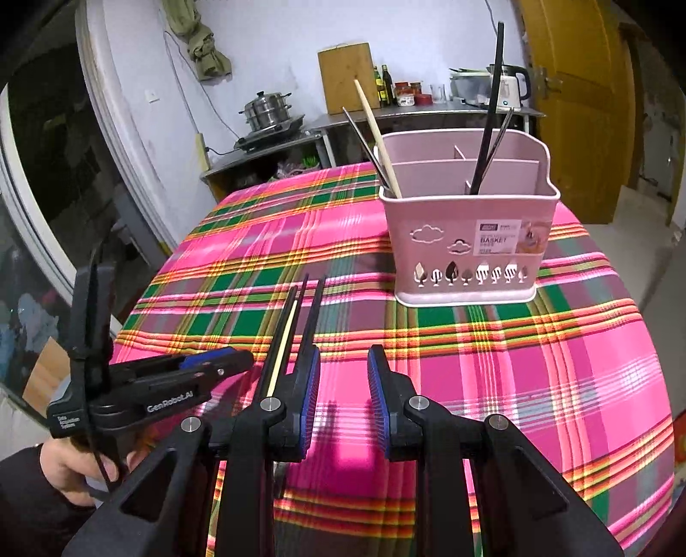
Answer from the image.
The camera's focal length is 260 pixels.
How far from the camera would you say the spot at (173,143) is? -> The depth is 1.031 m.
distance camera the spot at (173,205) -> Its depth is about 1.128 m.
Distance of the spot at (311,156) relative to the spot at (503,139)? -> 1.199 m
